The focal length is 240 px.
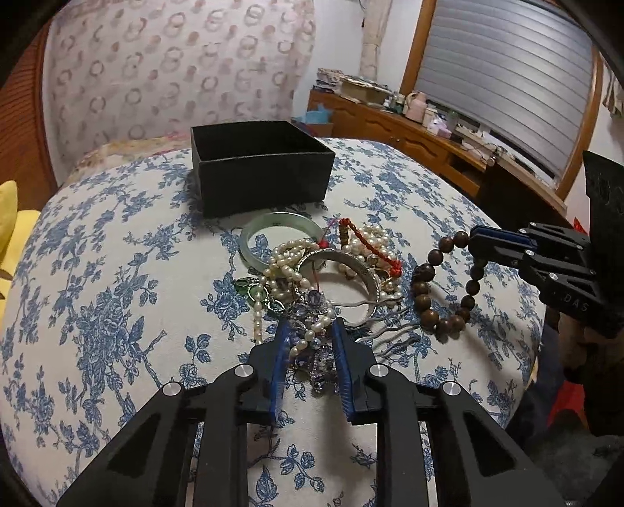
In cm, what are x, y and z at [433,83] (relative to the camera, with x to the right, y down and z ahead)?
(96.7, -145.5, 131.5)

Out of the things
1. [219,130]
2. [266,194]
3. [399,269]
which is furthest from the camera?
[219,130]

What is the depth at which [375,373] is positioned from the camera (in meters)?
0.07

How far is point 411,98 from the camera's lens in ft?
4.38

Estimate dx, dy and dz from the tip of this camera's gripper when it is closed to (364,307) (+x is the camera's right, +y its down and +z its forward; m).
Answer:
(0.038, -0.005, 0.036)

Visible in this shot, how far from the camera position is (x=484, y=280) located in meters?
0.22

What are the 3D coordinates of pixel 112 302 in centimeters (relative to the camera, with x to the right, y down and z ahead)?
(-14.2, 2.6, 12.6)

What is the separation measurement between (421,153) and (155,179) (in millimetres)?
1434

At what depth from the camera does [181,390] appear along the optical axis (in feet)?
0.20

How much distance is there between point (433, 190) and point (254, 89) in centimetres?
199.9

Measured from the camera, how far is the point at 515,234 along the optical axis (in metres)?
0.14

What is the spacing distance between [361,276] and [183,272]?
0.13 metres

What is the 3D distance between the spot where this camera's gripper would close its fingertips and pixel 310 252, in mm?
58

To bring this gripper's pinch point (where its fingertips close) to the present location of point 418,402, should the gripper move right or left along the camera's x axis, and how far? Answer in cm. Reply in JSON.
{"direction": "right", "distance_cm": 3.5}

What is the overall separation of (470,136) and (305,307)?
1.82 metres

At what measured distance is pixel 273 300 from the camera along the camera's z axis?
153mm

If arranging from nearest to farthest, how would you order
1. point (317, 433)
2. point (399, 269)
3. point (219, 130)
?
point (317, 433) → point (399, 269) → point (219, 130)

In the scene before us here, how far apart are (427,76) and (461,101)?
382mm

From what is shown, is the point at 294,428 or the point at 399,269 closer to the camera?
the point at 294,428

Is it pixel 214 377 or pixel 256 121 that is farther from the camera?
pixel 256 121

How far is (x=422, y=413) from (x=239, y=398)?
0.06 meters

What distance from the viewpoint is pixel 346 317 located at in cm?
15.8

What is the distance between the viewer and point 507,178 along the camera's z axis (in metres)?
0.55

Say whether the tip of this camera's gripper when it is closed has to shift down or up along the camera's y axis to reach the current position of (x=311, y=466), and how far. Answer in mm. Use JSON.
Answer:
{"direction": "down", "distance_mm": 67}

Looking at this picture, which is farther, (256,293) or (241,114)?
(241,114)

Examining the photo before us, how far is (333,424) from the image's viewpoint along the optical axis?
108 mm

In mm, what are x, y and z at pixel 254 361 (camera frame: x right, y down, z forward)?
(-21, 36, 83)
